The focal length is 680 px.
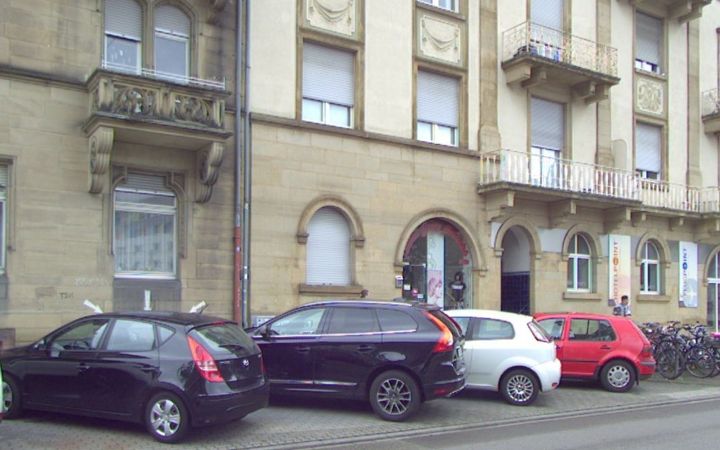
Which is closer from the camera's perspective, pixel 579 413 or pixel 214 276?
pixel 579 413

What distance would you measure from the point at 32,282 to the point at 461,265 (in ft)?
37.9

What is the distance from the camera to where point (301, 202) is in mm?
16019

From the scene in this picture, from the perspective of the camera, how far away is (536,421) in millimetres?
9670

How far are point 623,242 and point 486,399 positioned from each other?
13.7m

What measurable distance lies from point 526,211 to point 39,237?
44.4 ft

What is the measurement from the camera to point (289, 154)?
15.9m

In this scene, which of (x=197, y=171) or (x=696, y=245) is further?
(x=696, y=245)

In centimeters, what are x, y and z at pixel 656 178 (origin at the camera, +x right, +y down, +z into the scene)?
(992, -146, 2374)

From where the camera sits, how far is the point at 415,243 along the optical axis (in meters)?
22.3

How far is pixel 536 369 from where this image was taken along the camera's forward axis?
443 inches

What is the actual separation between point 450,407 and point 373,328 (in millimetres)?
1829

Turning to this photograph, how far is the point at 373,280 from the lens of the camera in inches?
670

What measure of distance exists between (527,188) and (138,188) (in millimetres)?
10668

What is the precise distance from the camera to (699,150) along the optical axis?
1024 inches

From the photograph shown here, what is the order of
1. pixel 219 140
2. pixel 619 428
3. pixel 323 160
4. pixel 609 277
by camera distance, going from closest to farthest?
pixel 619 428, pixel 219 140, pixel 323 160, pixel 609 277

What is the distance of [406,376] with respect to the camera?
952 centimetres

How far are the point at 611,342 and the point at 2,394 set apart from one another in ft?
38.5

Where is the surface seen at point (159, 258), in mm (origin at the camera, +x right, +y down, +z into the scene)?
(-4453, 714, 14688)

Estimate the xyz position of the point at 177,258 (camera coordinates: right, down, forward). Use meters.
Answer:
(-3.90, 0.69, 14.13)

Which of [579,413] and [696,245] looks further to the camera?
[696,245]

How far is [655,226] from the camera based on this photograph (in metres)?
24.0

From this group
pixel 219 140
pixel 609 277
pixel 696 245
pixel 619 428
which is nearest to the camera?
pixel 619 428
